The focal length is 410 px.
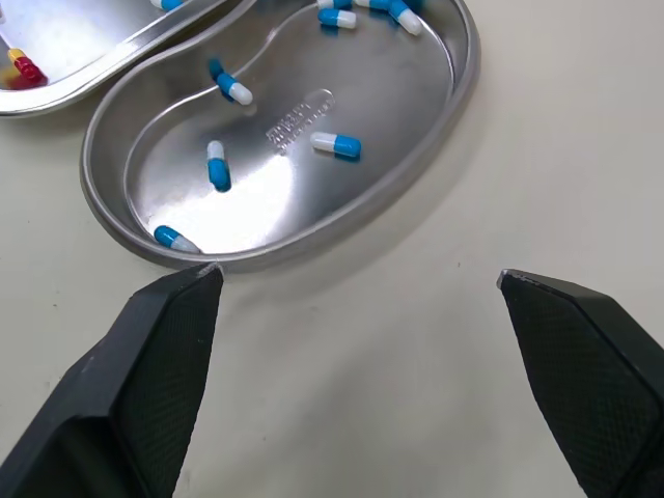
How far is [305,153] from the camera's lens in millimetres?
181

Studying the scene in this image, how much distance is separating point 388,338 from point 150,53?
0.518 feet

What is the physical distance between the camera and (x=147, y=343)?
6.2cm

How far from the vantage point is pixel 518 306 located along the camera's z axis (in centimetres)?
9.5

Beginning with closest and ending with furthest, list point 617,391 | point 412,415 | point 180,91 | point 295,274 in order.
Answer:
point 617,391, point 412,415, point 295,274, point 180,91

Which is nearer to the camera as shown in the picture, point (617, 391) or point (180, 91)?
point (617, 391)

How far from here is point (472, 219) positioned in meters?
0.17

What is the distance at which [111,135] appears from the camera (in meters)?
0.17

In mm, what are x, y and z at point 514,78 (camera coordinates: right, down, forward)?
(84, -81, 187)

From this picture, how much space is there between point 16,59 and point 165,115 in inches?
3.41

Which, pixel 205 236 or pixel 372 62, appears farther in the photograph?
pixel 372 62

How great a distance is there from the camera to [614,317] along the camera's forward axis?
6.9 centimetres

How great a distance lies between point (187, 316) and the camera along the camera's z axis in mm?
76

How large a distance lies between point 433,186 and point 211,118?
10.6cm

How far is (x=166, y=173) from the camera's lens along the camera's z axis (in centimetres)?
17.8

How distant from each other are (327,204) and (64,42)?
0.574 feet

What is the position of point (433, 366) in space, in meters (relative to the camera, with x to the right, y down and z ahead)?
(0.034, 0.039, 0.139)

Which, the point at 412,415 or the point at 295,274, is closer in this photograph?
the point at 412,415

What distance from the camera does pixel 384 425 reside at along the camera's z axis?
13.3 centimetres

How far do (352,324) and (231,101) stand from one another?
119 millimetres

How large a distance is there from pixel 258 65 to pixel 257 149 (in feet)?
0.15

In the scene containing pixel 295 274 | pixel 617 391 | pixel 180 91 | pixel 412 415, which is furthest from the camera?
pixel 180 91

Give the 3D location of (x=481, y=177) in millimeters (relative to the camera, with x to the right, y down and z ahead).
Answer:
(63, -31, 171)
